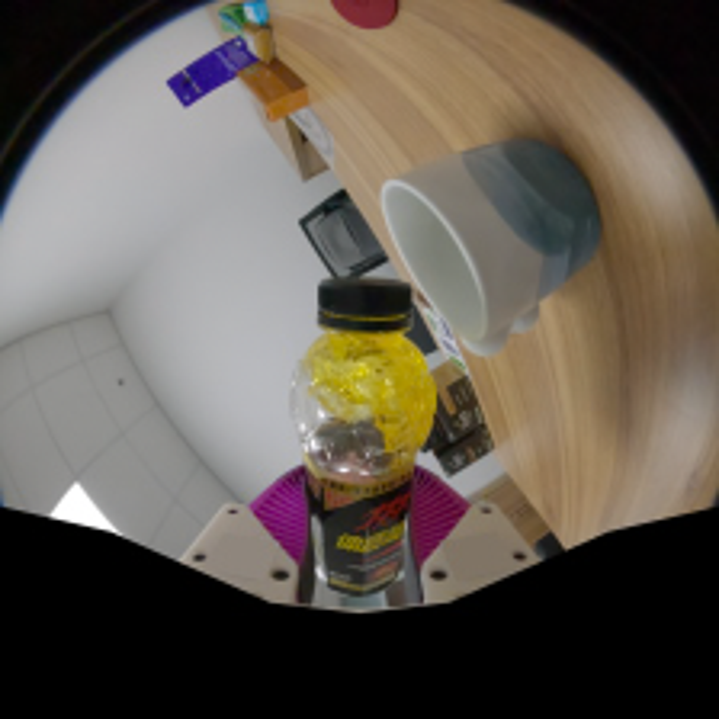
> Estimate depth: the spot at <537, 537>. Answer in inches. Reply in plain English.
58.8 inches.
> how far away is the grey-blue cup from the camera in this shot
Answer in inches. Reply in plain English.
It's 3.3 inches away.
